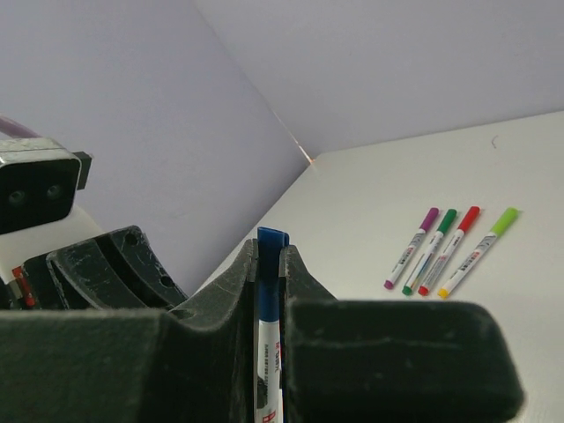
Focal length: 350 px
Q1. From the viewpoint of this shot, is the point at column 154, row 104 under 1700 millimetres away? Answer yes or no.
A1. yes

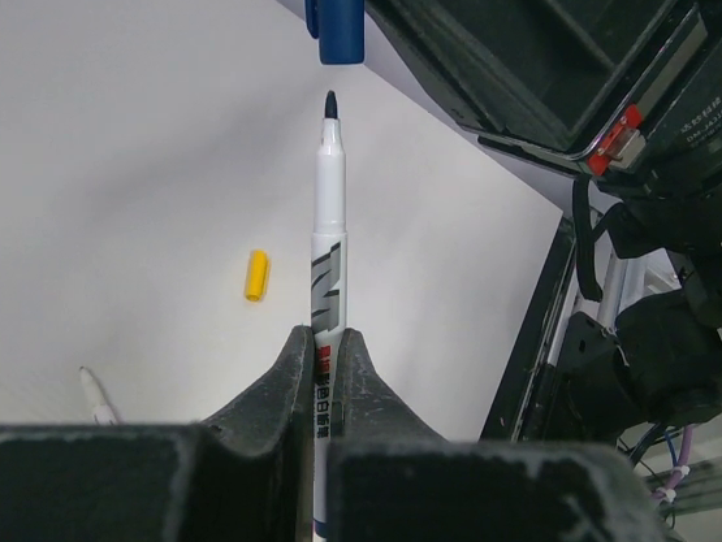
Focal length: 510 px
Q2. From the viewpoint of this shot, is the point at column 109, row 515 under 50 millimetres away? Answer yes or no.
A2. yes

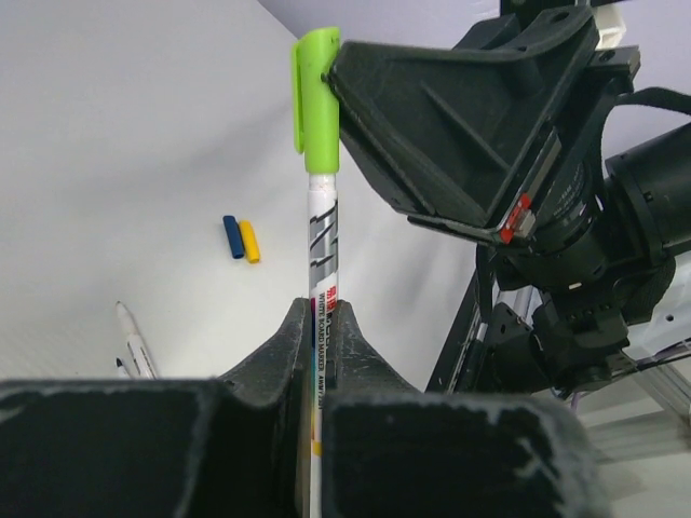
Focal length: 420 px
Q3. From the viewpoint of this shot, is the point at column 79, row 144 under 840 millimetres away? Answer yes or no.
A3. yes

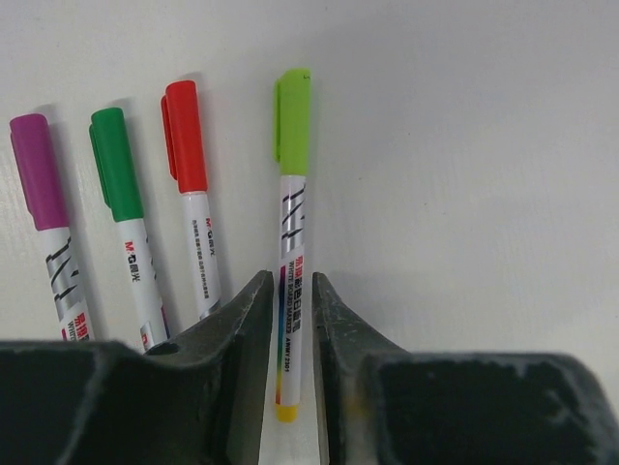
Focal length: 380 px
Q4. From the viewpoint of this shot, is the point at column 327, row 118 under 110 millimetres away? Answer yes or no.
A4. no

